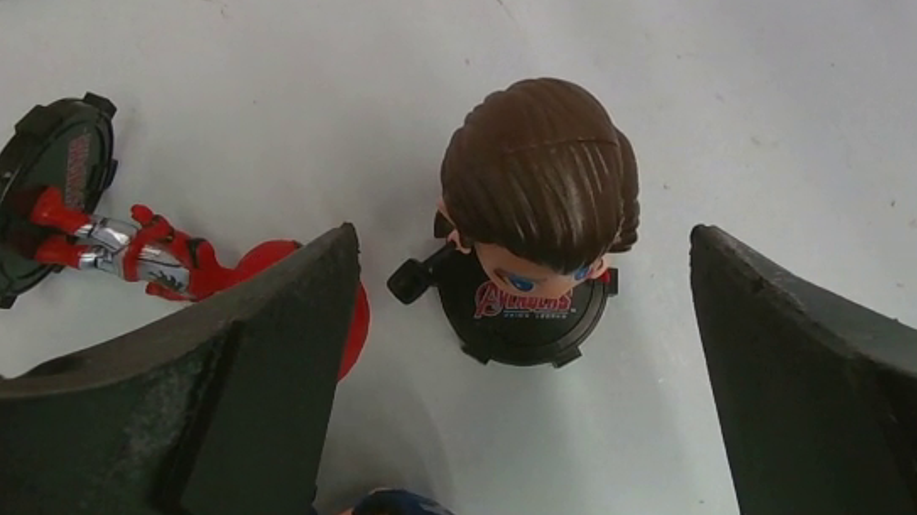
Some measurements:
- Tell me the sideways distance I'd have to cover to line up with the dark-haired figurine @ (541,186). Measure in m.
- Right by 0.004 meters
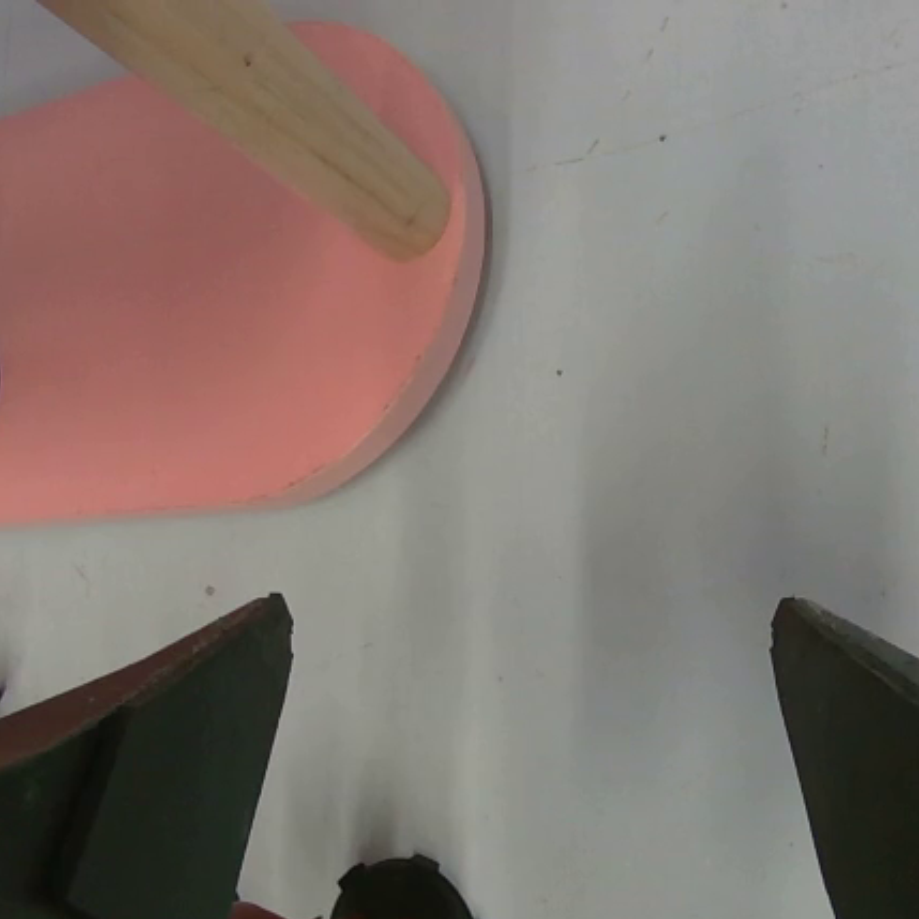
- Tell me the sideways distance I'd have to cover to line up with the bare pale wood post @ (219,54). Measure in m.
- Left by 0.067 meters
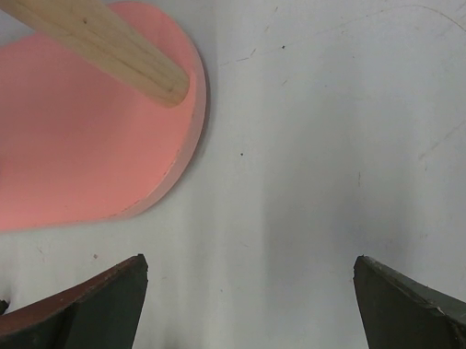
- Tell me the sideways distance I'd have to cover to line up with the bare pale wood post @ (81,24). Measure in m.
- Left by 0.082 meters
